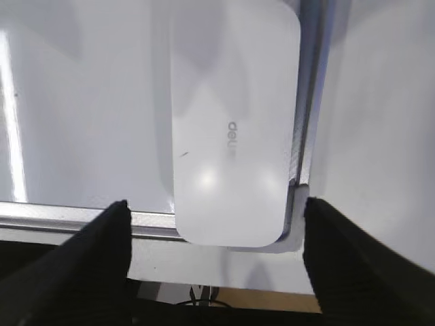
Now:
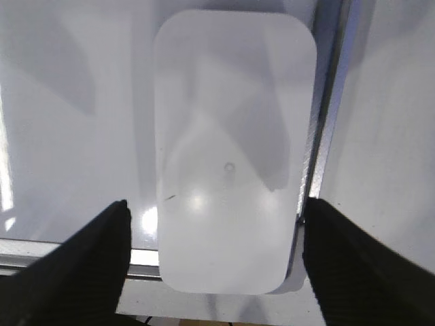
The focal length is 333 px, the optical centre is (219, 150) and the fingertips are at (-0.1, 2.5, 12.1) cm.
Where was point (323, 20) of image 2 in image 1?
[307, 0]
